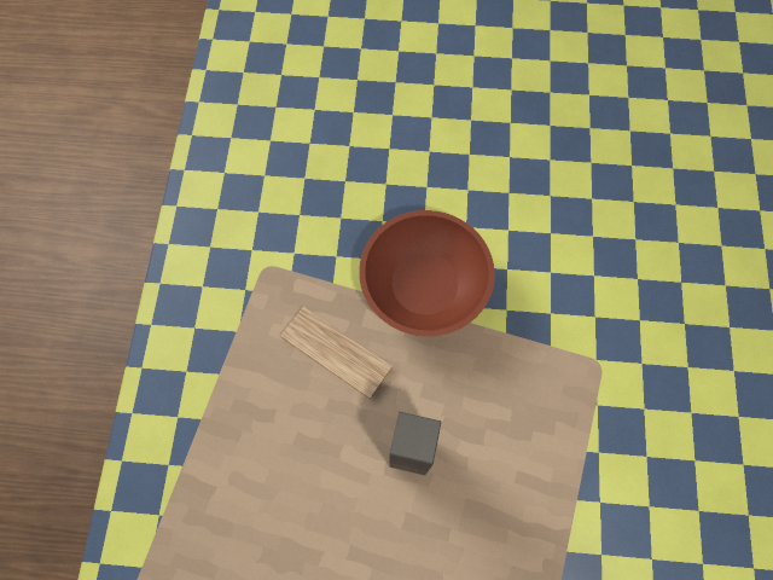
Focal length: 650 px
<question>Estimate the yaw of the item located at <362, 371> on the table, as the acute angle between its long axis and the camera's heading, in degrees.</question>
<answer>54</answer>
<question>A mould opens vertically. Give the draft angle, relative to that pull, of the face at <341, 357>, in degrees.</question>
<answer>90</answer>
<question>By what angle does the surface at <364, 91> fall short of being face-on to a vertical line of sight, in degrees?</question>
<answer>0</answer>
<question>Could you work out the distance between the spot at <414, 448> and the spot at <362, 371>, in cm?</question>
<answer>11.8</answer>
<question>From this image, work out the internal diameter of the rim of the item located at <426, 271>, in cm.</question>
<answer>9.3</answer>
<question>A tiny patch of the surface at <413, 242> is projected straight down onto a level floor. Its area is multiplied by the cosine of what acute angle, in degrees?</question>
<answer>44</answer>
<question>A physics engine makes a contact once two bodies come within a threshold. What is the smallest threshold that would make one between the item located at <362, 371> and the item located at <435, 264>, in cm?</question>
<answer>2.9</answer>
